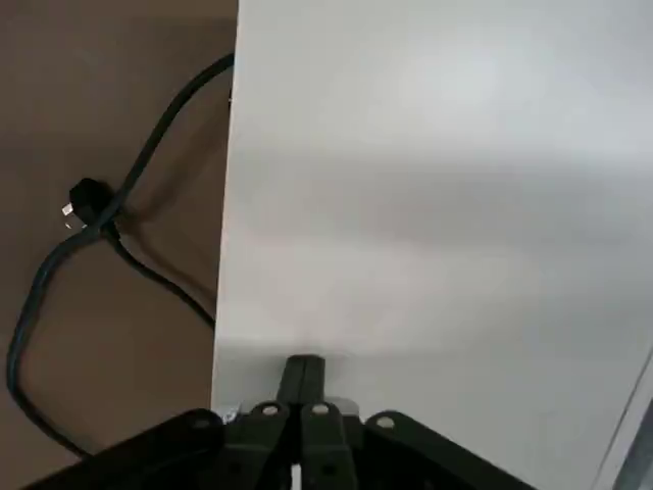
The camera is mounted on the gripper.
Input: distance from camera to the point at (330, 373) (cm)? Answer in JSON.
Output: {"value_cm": 15.6}
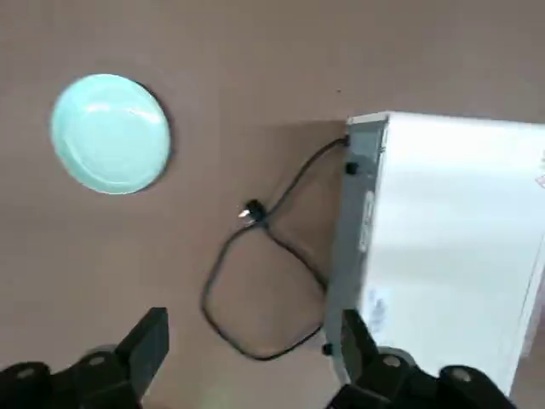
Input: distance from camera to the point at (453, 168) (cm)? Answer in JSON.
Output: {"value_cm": 33.7}
